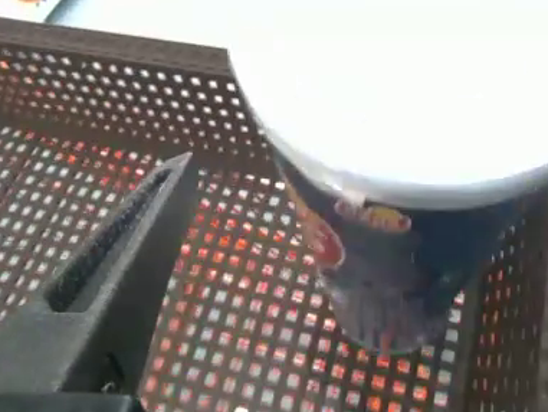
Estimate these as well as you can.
The distance from the camera to the surface at (5, 409) is 6.8 cm.
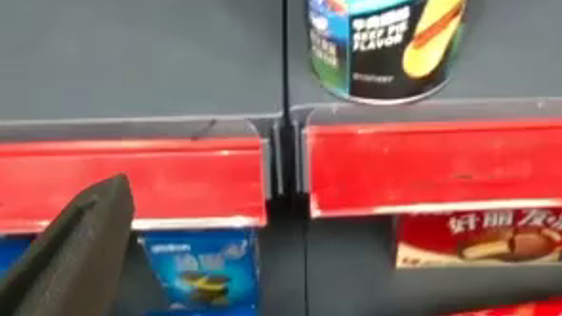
The distance from the camera to the surface at (473, 42) is 30.2 cm.
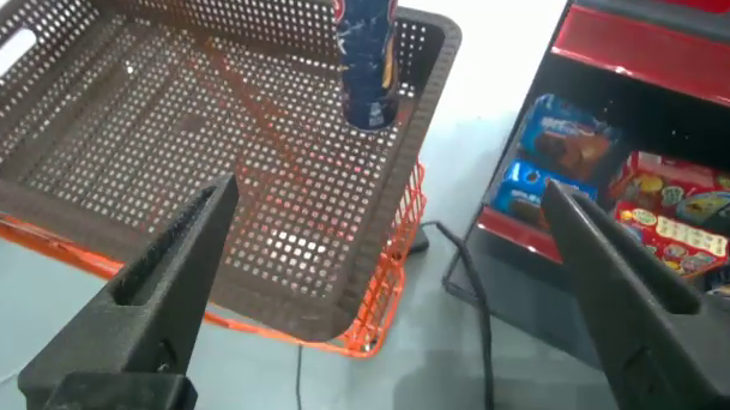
The distance from the camera to the can near (368, 58) is 34.8 cm.
